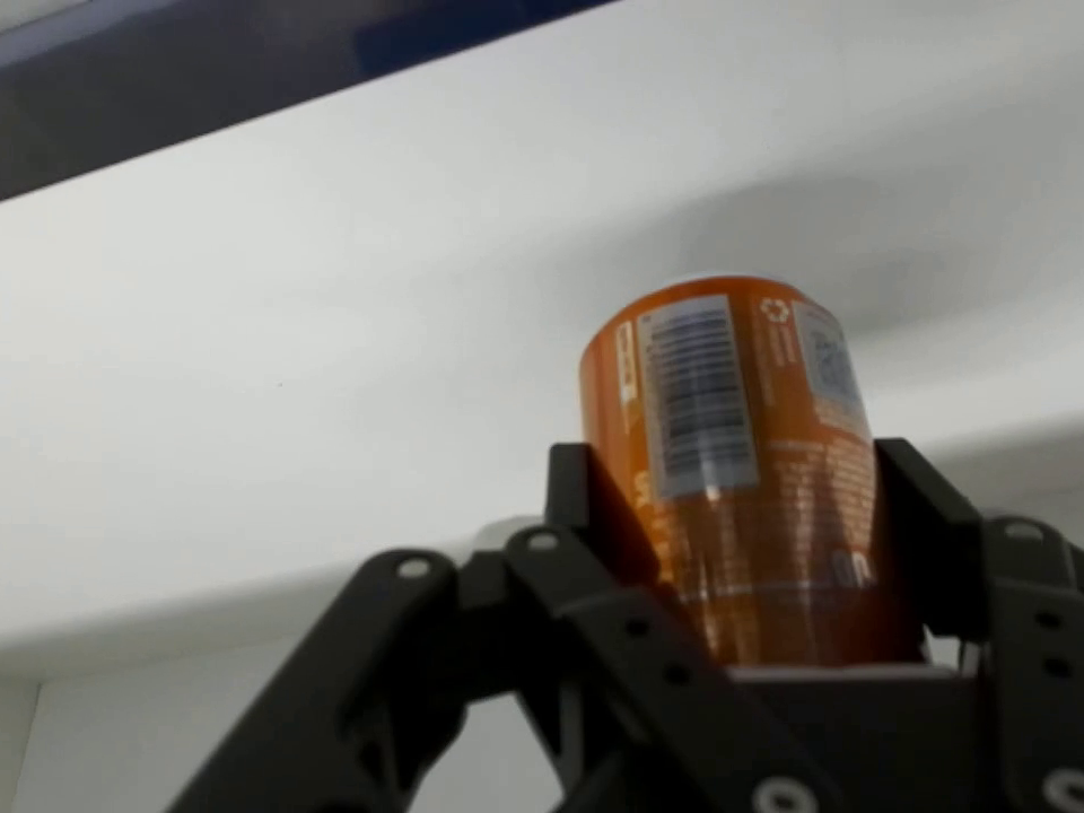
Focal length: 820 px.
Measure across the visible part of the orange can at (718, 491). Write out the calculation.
Actual size: about 4.5 cm
Opposite edges: (631, 514), (875, 450)
Size in the image = sqrt((875 - 631)^2 + (514 - 450)^2) = 252 px
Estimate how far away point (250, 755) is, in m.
0.083
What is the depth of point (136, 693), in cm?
48.4
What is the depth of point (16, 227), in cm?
19.1
